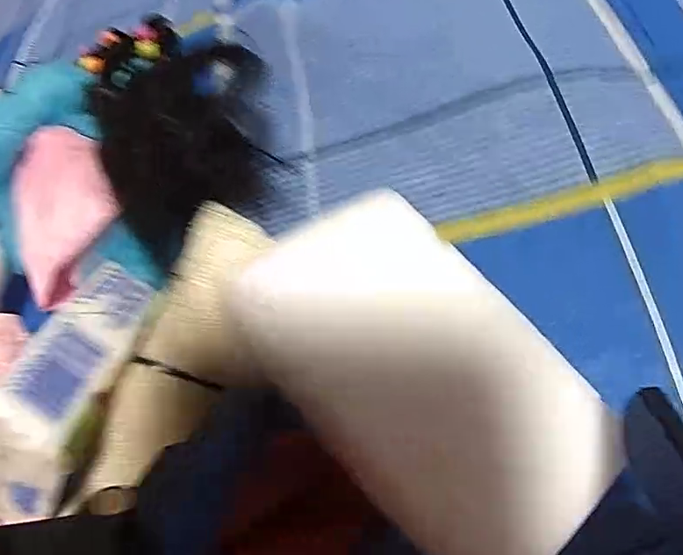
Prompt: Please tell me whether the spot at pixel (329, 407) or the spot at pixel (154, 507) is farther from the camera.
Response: The spot at pixel (329, 407).

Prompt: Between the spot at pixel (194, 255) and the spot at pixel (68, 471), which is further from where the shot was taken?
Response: The spot at pixel (194, 255).

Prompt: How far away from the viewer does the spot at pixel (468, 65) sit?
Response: ~19 centimeters.

